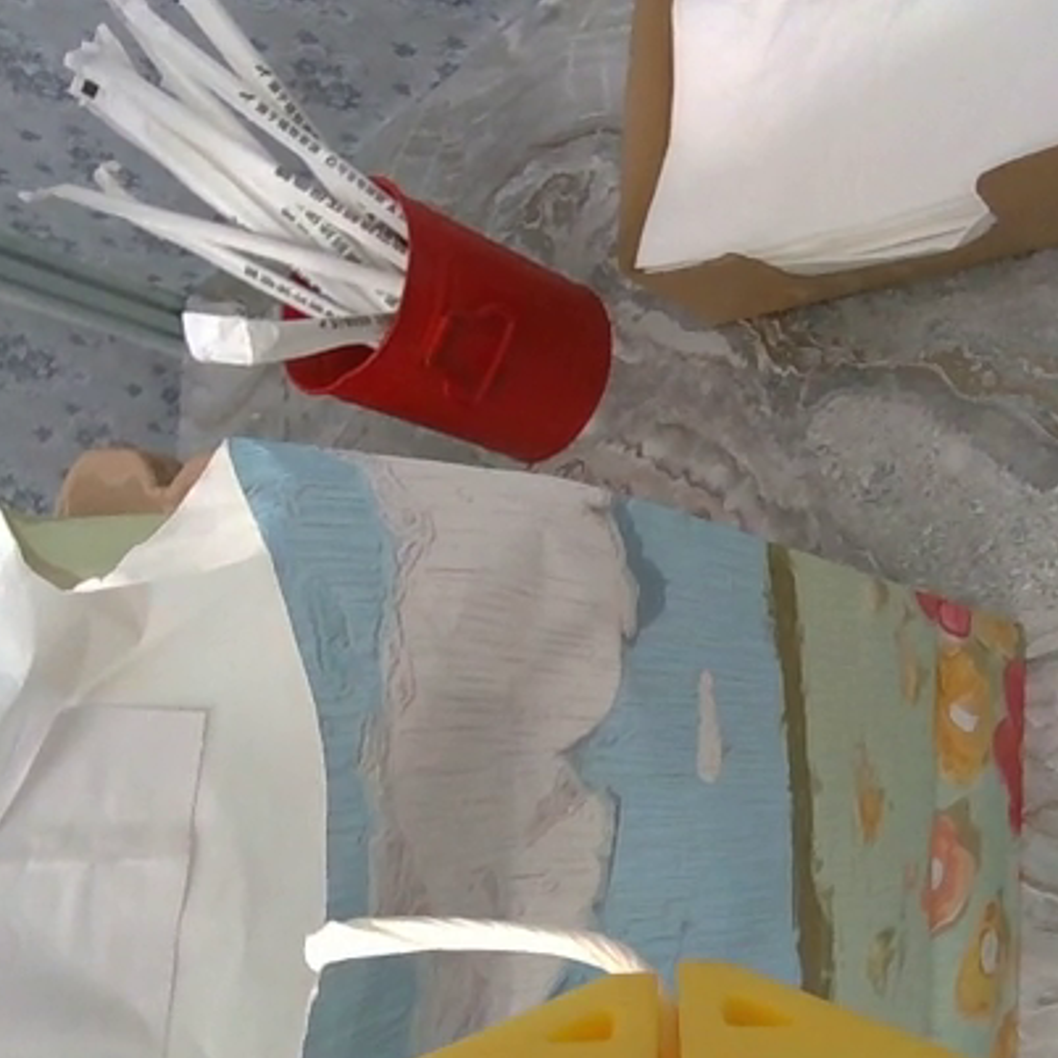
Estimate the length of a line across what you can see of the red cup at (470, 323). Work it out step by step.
True size ~ 8.4 cm
Opposite edges: (421, 425), (507, 250)
Size in pixels = sqrt((507 - 421)**2 + (425 - 250)**2) = 195 px
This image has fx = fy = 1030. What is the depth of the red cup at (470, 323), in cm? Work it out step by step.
Depth = focal length * true size / size in pixels = 1030 * 8.4 / 195 = 44.4 cm
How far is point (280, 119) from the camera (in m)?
0.40
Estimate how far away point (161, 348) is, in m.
0.87
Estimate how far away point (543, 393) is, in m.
0.46
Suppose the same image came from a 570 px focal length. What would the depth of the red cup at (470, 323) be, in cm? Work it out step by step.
Depth = focal length * true size / size in pixels = 570 * 8.4 / 195 = 24.6 cm
